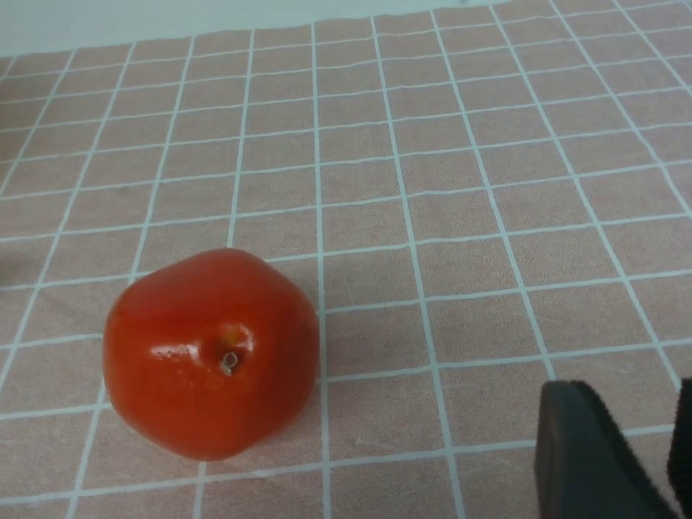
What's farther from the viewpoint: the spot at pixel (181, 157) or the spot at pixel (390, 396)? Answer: the spot at pixel (181, 157)
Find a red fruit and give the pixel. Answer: (210, 354)
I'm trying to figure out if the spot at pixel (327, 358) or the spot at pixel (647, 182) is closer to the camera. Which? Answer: the spot at pixel (327, 358)
